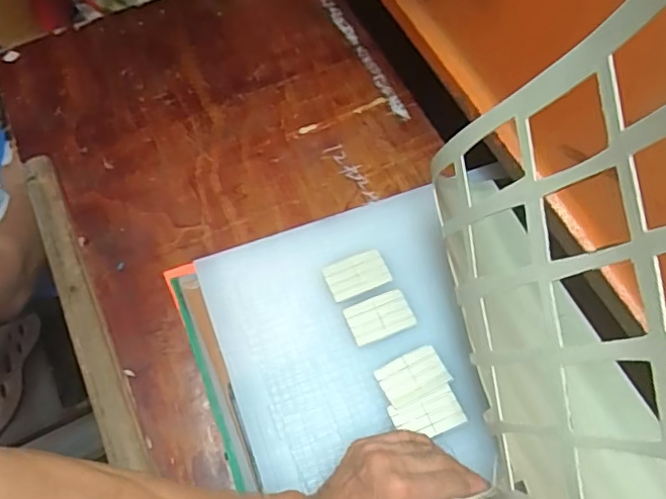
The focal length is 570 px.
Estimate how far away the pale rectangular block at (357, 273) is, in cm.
54.0
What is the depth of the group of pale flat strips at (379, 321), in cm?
52.5
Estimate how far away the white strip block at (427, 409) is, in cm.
48.8
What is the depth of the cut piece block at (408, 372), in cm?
50.1
